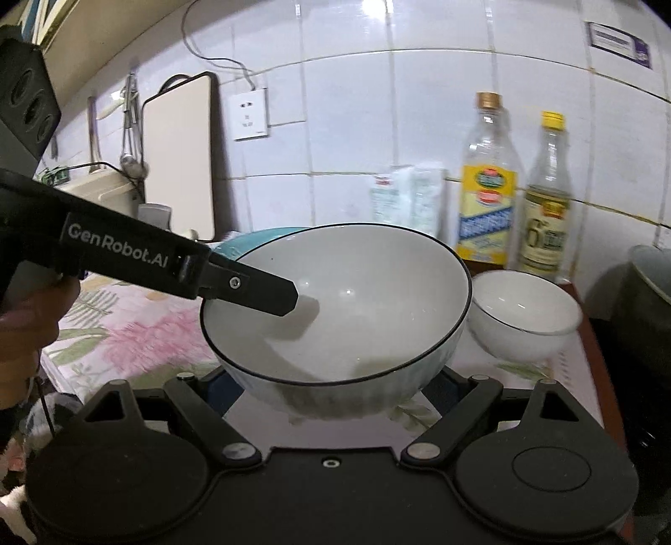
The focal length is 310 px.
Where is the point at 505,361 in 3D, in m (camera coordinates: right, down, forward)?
(0.170, 0.068, 0.264)

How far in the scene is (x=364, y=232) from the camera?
0.168 metres

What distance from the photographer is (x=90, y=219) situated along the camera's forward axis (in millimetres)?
71

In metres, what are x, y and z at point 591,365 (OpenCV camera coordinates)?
(0.275, 0.077, 0.235)

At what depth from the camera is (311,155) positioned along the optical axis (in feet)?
1.645

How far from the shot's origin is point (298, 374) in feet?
0.443

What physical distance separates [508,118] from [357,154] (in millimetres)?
246

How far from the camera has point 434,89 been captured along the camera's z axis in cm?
36.4

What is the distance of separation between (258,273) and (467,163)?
1.122 ft

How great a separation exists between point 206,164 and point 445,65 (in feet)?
1.542

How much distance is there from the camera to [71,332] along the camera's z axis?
0.349 metres

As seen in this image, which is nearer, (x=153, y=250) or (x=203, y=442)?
(x=203, y=442)

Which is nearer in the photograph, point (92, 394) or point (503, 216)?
point (92, 394)

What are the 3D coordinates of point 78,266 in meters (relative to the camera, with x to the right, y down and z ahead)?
(-0.078, -0.008, 0.074)

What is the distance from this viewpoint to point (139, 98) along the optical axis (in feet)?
1.974

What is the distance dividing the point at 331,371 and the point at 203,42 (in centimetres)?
70.4

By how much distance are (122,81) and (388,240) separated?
0.967 metres

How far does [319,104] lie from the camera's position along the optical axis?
44.9 cm

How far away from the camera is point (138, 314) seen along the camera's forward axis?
384 millimetres

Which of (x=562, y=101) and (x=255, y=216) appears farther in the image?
(x=255, y=216)

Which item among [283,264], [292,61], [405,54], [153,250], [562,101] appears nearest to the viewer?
[153,250]

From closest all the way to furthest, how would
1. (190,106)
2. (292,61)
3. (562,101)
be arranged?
(562,101), (292,61), (190,106)

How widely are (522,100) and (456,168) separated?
0.152m
